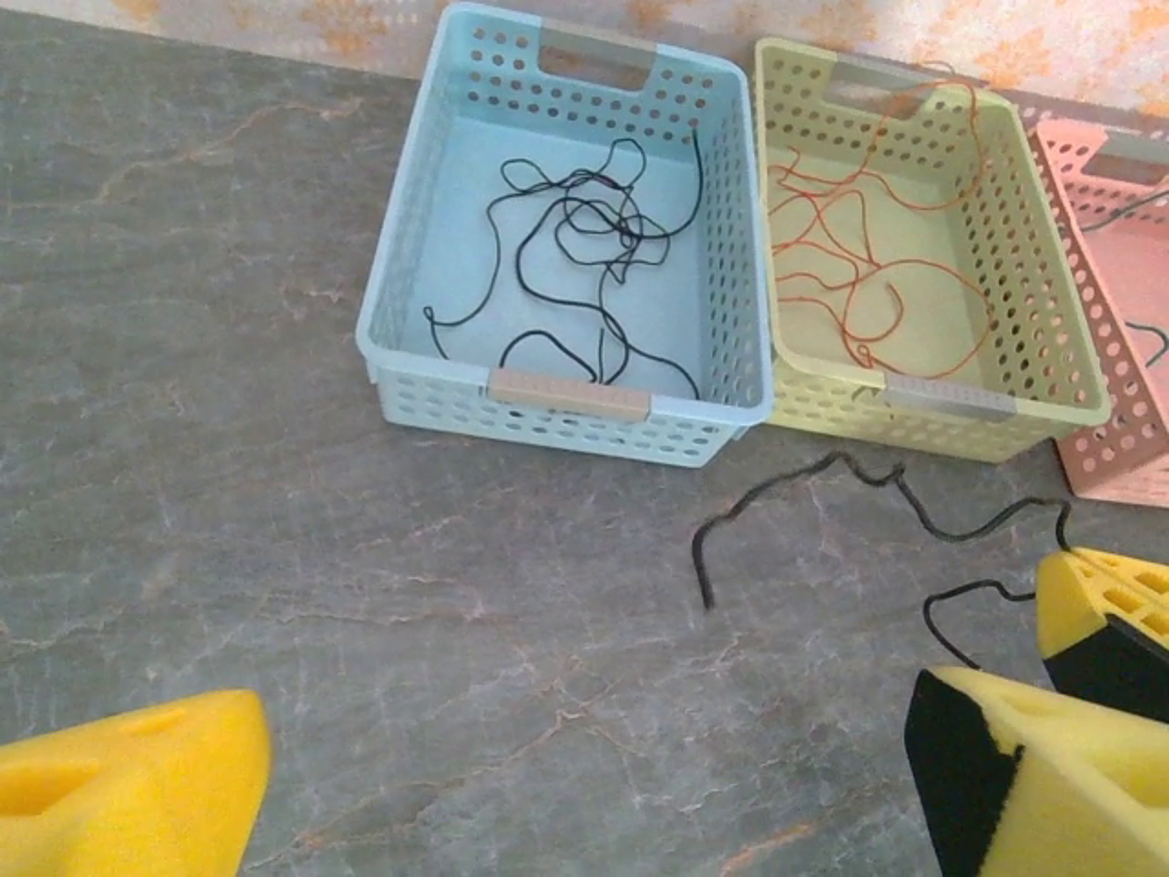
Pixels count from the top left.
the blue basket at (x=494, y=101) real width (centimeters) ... 21
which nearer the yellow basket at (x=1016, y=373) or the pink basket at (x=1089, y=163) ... yellow basket
